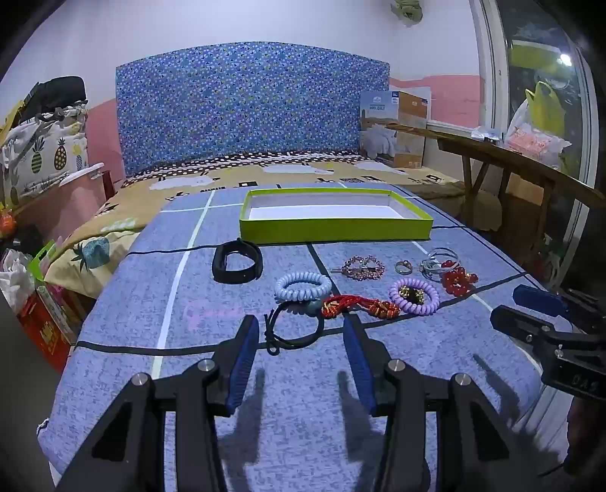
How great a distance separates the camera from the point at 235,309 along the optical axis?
196 millimetres

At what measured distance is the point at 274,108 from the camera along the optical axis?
1.277m

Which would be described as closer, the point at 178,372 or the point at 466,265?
the point at 178,372

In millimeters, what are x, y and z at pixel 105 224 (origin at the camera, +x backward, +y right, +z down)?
(-515, -586, -108)

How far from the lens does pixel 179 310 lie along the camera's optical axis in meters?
0.187

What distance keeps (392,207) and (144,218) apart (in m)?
0.620

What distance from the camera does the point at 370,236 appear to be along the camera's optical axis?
1.000ft

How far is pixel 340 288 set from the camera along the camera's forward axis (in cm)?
22.3

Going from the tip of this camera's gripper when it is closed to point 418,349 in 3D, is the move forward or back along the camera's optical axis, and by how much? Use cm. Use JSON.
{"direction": "forward", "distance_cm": 2.4}

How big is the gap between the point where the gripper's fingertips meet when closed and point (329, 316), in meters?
0.063

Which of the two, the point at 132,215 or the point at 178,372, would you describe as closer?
the point at 178,372

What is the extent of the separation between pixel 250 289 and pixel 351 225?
0.503 ft

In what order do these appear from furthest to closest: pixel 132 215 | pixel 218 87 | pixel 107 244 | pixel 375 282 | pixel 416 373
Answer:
pixel 218 87 → pixel 132 215 → pixel 107 244 → pixel 375 282 → pixel 416 373

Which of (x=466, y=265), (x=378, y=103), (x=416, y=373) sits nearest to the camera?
(x=416, y=373)

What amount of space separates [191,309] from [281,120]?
58.98 inches

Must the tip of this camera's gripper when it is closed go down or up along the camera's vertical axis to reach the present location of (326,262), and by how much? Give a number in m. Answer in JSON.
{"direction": "up", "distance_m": 0.032}

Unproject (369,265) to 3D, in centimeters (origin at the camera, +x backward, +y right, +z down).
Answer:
(-24.5, 7.5, 0.6)

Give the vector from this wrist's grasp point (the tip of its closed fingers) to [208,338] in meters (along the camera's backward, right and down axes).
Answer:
(-0.034, -0.071, 0.026)

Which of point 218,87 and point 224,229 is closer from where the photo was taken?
point 224,229

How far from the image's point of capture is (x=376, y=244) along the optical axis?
0.989 ft

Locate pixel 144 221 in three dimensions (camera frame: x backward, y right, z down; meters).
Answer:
(-0.521, -0.416, -0.105)

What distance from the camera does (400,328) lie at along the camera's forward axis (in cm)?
17.6

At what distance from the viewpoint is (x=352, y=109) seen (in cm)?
141.3

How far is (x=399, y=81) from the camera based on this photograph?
1340 mm

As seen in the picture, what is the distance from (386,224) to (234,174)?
886 mm

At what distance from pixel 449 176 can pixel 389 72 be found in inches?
39.10

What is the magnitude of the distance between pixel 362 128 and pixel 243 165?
0.914 meters
